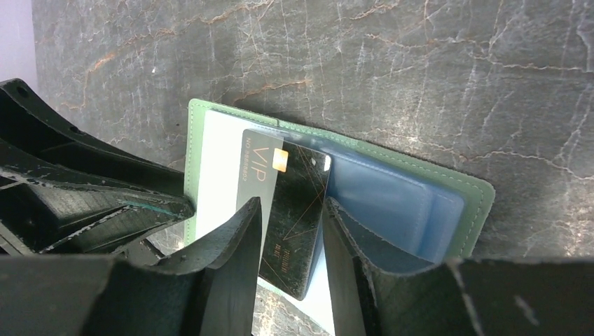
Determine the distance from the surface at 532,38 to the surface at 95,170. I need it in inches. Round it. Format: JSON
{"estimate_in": 9}
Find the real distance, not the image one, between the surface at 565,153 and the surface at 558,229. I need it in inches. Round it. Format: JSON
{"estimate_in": 1}
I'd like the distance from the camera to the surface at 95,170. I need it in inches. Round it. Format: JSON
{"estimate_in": 7}
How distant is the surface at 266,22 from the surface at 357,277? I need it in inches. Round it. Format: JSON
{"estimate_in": 6}
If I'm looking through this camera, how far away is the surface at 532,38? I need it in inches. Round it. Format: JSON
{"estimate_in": 4}
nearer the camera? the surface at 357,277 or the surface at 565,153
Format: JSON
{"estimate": "surface at 357,277"}
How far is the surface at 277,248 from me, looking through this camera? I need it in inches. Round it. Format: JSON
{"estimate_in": 7}
